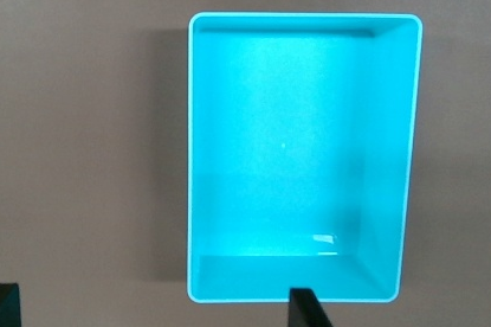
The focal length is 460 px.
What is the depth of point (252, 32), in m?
0.564
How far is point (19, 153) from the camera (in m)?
0.592
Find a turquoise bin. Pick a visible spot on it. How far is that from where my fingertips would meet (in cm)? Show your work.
Where the fingertips would meet: pixel (158, 296), depth ≈ 16.4 cm
Turquoise bin: pixel (302, 98), depth ≈ 57.9 cm
Forward = object depth − fingertip depth = 57.9 − 16.4 = 41.5 cm
Right of the fingertips ≈ 15.4 cm
Down from the fingertips ≈ -9.9 cm
Straight-line distance = √(forward² + right² + down²) = √(41.5² + 15.4² + (-9.9)²) = 45.4 cm
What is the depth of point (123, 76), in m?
0.575
